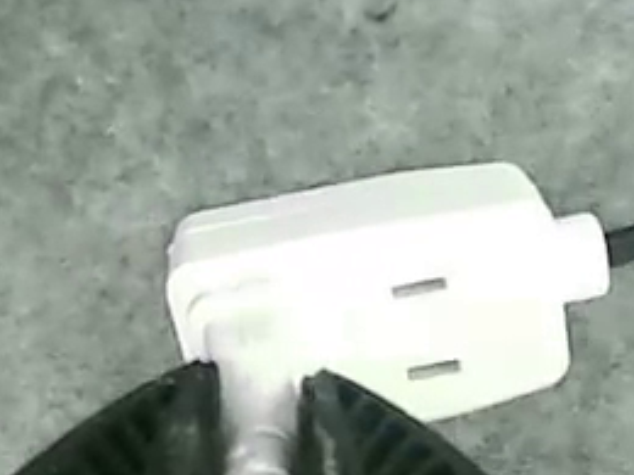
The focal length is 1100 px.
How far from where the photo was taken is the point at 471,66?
0.142 m

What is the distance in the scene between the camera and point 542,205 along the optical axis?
0.476ft

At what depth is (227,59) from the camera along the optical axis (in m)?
0.140

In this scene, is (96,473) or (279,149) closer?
(96,473)

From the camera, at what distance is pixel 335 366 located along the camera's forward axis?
0.147 m

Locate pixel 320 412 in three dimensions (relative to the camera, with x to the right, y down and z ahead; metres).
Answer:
(0.000, 0.021, 0.129)

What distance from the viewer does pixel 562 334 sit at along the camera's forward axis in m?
0.154

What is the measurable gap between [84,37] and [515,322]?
0.069 meters

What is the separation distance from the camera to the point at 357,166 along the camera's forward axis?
0.484 feet

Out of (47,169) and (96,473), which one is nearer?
(96,473)

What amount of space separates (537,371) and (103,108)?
0.231ft

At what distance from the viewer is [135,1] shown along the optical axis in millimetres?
136

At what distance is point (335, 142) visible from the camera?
0.478 feet

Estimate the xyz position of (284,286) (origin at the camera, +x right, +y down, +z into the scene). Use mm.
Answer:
(-4, 6, 143)

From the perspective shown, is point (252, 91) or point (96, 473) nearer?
point (96, 473)

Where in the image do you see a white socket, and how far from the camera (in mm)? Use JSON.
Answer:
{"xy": [379, 295], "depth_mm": 145}

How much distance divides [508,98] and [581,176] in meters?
0.016
